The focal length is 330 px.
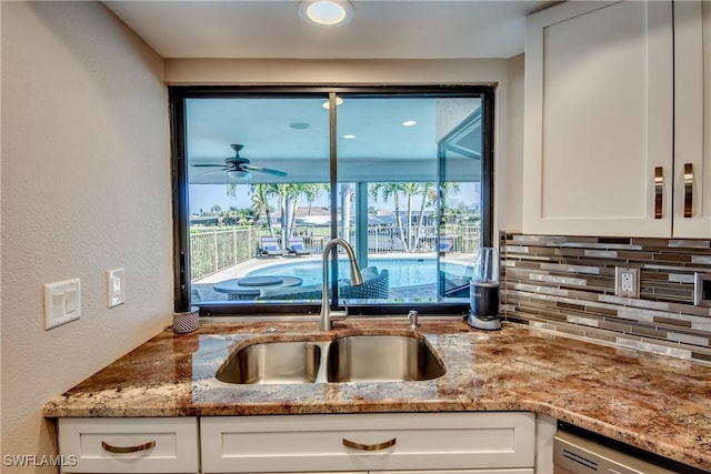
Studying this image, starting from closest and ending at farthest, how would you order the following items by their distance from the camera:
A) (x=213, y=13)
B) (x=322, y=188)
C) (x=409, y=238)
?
(x=213, y=13), (x=322, y=188), (x=409, y=238)

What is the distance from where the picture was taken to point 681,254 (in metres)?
1.17

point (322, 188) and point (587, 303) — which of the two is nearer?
point (587, 303)

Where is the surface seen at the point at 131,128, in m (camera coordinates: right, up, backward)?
(-0.88, 0.43, -1.30)

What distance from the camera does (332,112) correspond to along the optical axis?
1640 mm

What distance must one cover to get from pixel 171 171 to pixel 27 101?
768 mm

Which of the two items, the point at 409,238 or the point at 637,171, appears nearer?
the point at 637,171

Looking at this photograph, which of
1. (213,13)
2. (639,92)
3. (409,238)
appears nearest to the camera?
(639,92)

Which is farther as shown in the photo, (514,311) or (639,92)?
(514,311)

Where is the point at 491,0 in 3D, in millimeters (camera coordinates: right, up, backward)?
(471, 819, -1154)

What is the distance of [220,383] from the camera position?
1.02 m

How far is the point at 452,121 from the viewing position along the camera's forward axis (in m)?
2.11

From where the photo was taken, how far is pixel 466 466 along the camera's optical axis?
0.94 metres

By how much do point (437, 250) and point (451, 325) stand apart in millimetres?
721

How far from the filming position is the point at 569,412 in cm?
86

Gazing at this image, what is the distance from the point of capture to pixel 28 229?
2.80ft

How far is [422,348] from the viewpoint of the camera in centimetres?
145

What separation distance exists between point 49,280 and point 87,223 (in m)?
0.22

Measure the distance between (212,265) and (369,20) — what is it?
4.95 feet

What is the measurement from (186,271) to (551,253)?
172 cm

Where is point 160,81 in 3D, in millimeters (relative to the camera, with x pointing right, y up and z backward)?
(-893, 712, -1527)

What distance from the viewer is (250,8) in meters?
1.17

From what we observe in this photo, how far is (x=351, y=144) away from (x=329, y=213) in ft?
7.15
